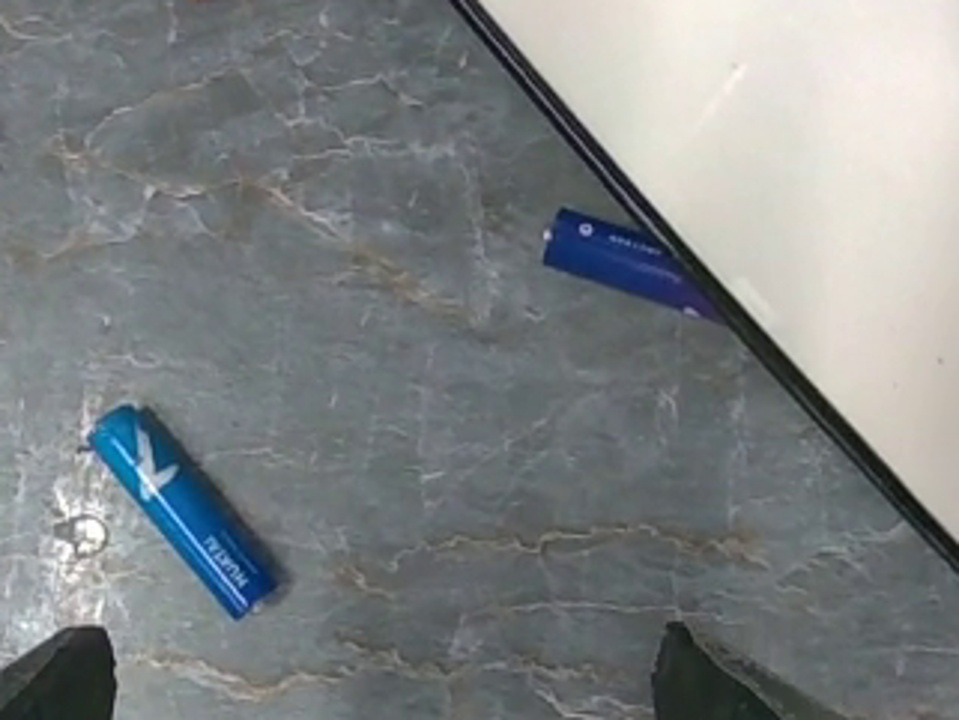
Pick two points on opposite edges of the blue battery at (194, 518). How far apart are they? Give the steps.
True size: about 4.2 cm
Endpoints: (107, 413), (261, 599)
Apparent size = sqrt((261 - 107)^2 + (599 - 413)^2) = 241 px
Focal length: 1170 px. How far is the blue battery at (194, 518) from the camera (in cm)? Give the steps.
Distance from the camera = focal length * true size / apparent size = 1170 * 4.2 / 241 = 20.4 cm
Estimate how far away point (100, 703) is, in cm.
14.8
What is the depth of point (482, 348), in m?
0.207
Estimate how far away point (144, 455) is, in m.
0.203
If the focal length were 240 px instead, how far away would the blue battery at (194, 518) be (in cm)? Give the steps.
Distance from the camera = focal length * true size / apparent size = 240 * 4.2 / 241 = 4.2 cm
